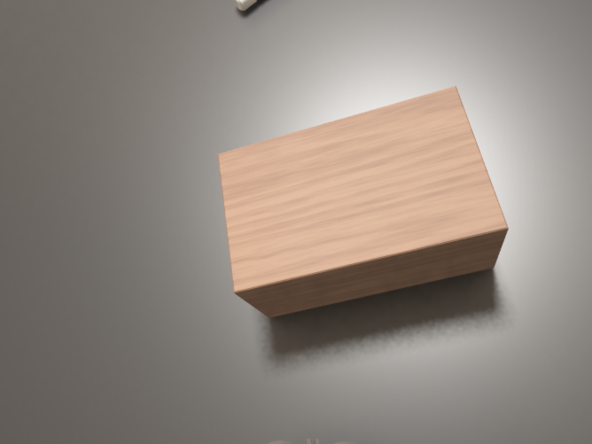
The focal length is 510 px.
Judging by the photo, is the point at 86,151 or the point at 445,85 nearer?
the point at 445,85

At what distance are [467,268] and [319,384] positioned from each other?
6.1 cm

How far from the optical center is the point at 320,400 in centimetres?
16.7

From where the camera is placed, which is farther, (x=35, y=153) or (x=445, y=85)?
(x=35, y=153)

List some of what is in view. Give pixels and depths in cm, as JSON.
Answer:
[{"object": "block", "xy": [360, 206], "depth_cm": 14.9}]

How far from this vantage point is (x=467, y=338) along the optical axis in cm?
16.3

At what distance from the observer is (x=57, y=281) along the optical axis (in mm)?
209

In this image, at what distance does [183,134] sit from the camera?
0.222 m

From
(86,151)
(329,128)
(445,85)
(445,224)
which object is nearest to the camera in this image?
(445,224)

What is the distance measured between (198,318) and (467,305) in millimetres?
95

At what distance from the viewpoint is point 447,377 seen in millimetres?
160

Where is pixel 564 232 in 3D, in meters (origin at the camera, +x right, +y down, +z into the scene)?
(0.088, 0.003, 0.168)

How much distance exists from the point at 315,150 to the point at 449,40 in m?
0.089

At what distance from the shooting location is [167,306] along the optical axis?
19.3 cm

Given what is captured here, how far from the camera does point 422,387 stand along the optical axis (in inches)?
6.33

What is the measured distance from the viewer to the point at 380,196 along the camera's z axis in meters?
0.149

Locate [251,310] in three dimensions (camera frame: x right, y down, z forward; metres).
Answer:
(-0.016, 0.032, 0.184)
